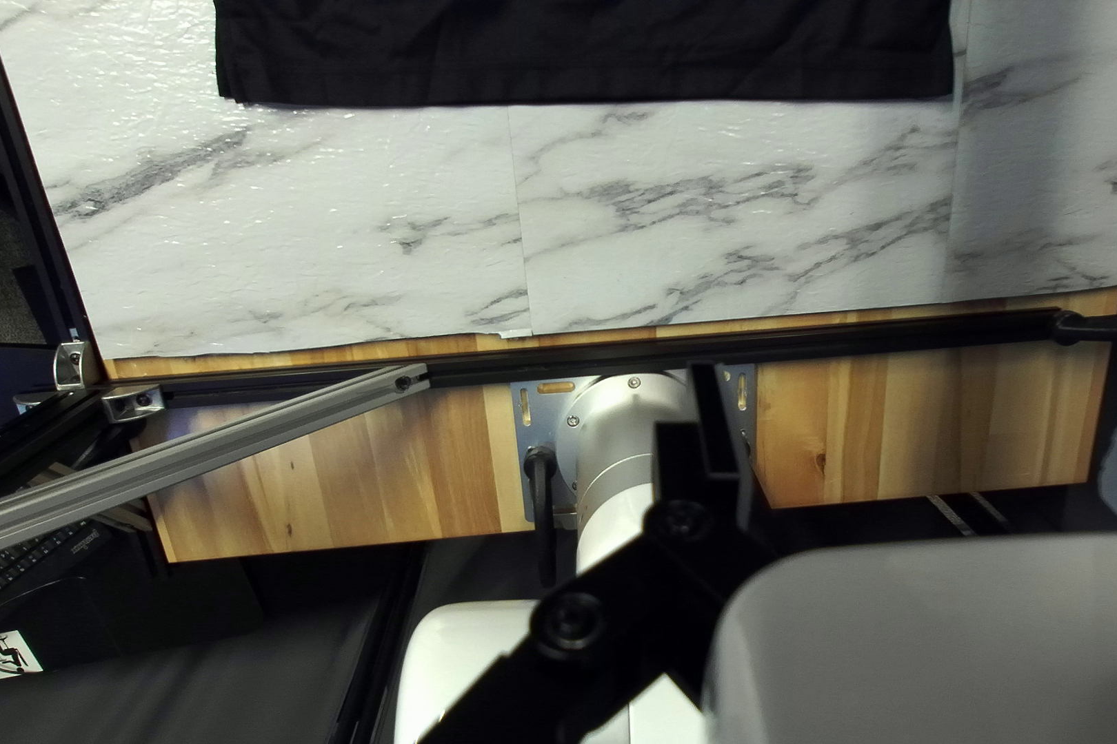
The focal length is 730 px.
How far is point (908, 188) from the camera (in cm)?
51.4
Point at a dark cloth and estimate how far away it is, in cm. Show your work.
Position in the image: (309, 52)
Opposite edges: (216, 53), (951, 53)
Size in the image = 951 - 216 = 735 px
Physical size ≈ 47.1 cm
Distance = focal length * physical size / size in the image = 730 * 47.1 / 735 = 46.8 cm
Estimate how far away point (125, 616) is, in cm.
81.4
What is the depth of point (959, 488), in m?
0.607
